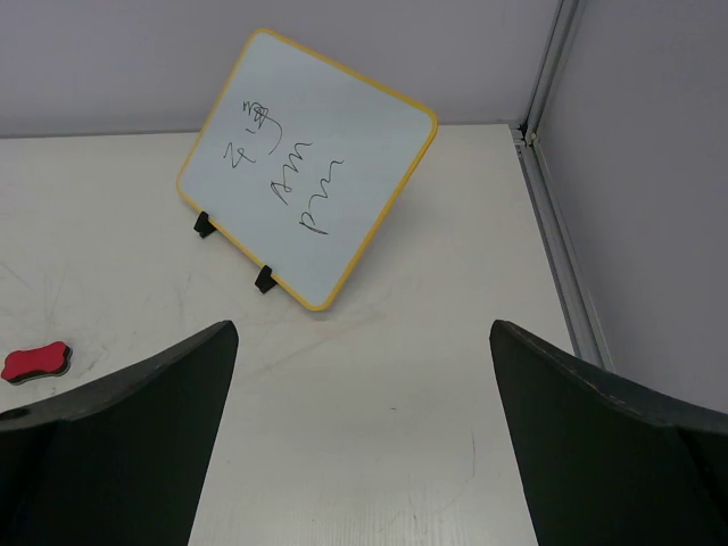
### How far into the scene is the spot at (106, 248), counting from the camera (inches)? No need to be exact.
Estimated at 26 in.

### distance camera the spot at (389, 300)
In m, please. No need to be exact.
It's about 0.59 m away.

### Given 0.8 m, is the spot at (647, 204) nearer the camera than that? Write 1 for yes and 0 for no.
1

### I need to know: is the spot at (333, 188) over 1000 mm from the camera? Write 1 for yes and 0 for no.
0

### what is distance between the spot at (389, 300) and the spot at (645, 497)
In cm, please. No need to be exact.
It comes to 52 cm.

